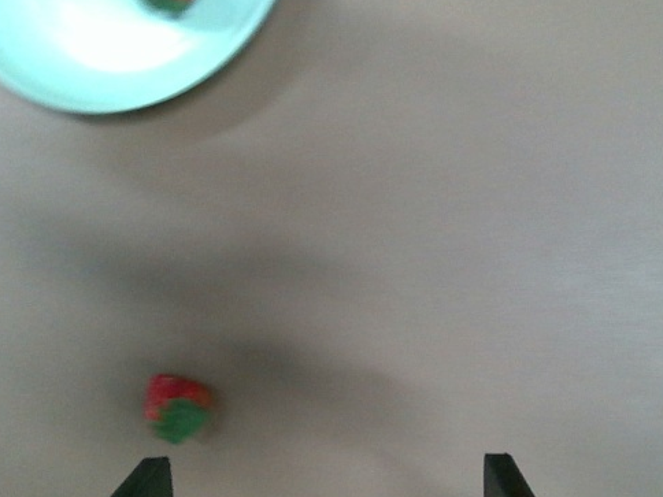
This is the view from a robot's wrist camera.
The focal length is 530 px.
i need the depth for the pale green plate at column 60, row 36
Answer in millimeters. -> Around 304 millimeters.
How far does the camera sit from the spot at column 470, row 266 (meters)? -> Around 0.264 meters.
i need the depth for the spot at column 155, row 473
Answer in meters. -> Around 0.138 meters.
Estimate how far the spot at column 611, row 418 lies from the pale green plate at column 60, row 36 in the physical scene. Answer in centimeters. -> Around 35.3 centimeters.
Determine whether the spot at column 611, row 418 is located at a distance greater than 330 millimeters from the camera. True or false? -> False.
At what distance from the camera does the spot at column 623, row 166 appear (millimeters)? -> Around 253 millimeters.
